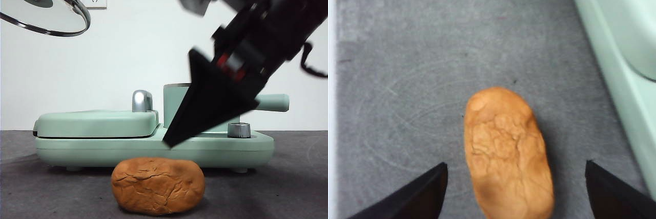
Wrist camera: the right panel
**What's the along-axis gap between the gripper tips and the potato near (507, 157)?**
0.026 metres from the fingertips.

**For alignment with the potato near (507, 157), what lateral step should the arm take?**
Just about 0.006 metres to the left.

